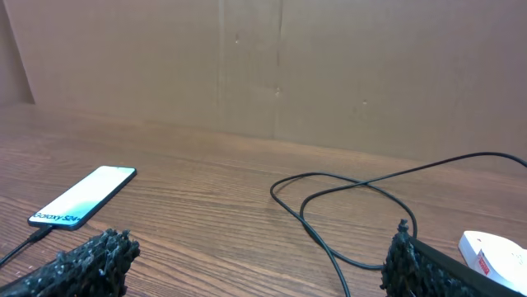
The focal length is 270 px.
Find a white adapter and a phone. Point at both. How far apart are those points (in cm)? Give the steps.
White adapter: at (495, 256), depth ≈ 28.4 cm
Phone: at (76, 205), depth ≈ 39.4 cm
Offset across the image ≈ 52.7 cm
Depth offset = 39.4 − 28.4 = 11.0 cm
Distance = √(offset across the image² + depth offset²) = √(52.7² + 11.0²) = 53.8 cm
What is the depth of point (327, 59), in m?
0.567
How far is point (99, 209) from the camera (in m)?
0.402
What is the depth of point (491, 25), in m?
0.463
